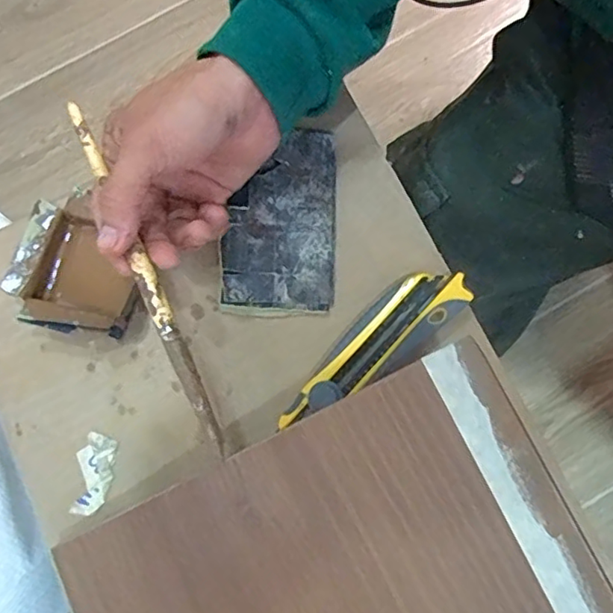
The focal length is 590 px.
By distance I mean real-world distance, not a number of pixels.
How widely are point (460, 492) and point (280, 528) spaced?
0.094 metres

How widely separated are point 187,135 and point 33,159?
0.565 meters

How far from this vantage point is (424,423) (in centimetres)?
28.0

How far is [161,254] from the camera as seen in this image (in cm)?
31.8

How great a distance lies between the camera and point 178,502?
31.5cm

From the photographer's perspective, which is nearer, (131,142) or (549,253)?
(131,142)

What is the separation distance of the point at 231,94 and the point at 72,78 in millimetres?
590

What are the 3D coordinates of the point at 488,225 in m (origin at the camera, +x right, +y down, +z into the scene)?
(0.152, -0.068, 0.482)

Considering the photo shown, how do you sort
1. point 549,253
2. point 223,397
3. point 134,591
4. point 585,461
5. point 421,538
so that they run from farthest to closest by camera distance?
point 585,461 → point 549,253 → point 223,397 → point 134,591 → point 421,538

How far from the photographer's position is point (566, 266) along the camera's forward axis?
493mm

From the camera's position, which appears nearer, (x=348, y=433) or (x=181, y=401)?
(x=348, y=433)

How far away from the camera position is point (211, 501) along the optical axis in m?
0.311

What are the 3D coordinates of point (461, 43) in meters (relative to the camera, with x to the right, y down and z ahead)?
(0.206, -0.351, 0.768)

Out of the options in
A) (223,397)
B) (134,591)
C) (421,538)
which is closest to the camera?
(421,538)

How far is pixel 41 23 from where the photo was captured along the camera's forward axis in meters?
0.808

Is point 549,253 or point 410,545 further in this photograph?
point 549,253

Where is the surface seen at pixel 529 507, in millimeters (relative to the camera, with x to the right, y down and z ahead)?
(100, 90, 262)

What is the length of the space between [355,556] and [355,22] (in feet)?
0.968

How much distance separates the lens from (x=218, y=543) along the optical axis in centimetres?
31.1

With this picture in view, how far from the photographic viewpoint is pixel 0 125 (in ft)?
2.554

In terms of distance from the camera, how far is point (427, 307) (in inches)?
14.16

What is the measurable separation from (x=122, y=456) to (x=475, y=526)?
0.712 ft

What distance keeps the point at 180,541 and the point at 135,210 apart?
0.176 meters
